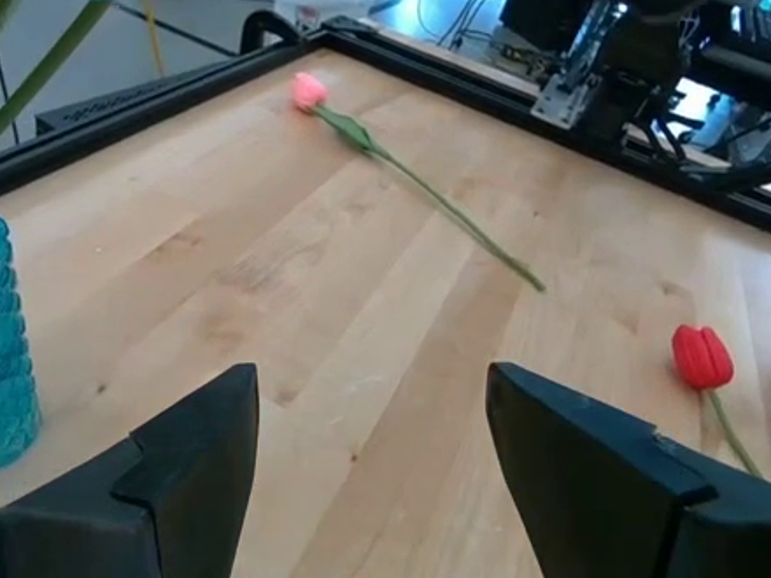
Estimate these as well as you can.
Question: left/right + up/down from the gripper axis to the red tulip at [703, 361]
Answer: 25.6cm to the right and 12.0cm down

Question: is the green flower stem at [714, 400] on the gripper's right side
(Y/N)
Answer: Y

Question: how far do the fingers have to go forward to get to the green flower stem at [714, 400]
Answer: 25.4cm

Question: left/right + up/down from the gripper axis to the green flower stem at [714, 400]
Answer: 26.7cm to the right and 14.8cm down

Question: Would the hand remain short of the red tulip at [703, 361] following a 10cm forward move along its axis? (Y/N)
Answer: Y

